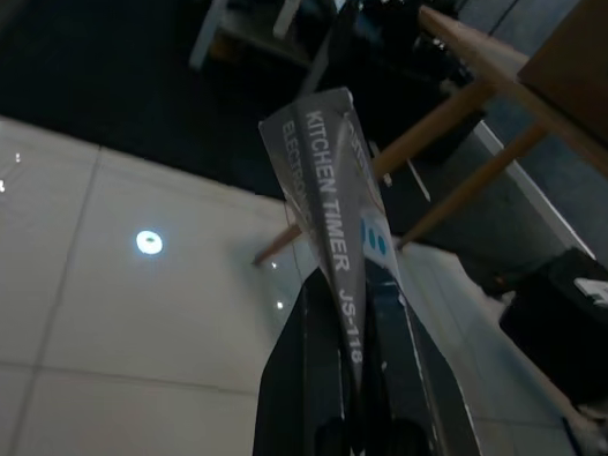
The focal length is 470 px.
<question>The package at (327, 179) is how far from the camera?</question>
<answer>Around 9 centimetres.</answer>
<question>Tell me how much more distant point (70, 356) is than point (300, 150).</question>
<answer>The gap is 79 centimetres.</answer>
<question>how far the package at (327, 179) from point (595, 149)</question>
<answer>They're about 74 centimetres apart.</answer>
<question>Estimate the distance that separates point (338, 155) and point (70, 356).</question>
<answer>My estimate is 94 centimetres.</answer>
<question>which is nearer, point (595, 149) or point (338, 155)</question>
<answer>It looks like point (338, 155) is nearer.</answer>
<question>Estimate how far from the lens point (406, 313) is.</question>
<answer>The depth is 8 centimetres.</answer>
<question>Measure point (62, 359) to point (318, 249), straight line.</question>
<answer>Approximately 94 centimetres.</answer>
